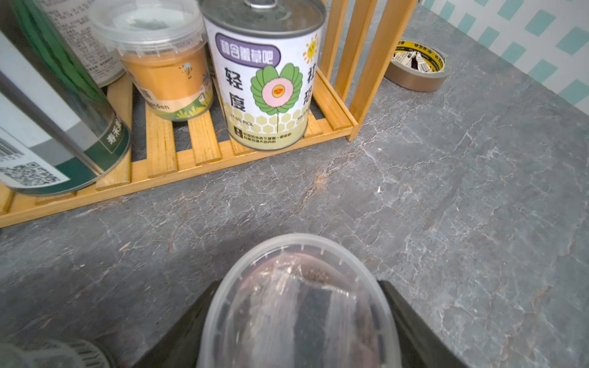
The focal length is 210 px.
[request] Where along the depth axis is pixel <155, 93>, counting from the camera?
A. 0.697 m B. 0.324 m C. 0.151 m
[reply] C. 0.151 m
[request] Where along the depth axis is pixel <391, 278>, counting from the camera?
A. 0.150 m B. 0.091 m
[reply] A. 0.150 m
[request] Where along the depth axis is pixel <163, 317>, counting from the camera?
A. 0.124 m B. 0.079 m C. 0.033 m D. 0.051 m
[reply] A. 0.124 m
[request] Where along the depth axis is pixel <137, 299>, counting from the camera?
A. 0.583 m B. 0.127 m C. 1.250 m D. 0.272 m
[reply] B. 0.127 m
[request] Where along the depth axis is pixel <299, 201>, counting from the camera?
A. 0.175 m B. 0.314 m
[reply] A. 0.175 m
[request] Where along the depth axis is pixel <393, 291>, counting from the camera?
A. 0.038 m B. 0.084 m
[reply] B. 0.084 m
